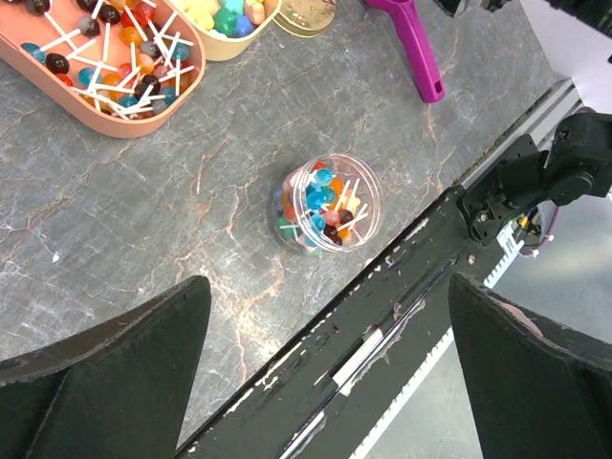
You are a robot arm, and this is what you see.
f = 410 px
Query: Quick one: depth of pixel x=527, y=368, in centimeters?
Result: 8.6 centimeters.
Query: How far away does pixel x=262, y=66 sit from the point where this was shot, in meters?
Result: That's 0.387 meters.
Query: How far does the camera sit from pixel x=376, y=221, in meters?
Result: Roughly 0.401 meters from the viewpoint.
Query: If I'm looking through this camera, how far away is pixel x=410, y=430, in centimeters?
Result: 40.7 centimeters, roughly.
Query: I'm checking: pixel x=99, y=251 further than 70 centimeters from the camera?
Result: no
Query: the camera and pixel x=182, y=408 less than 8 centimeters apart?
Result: no
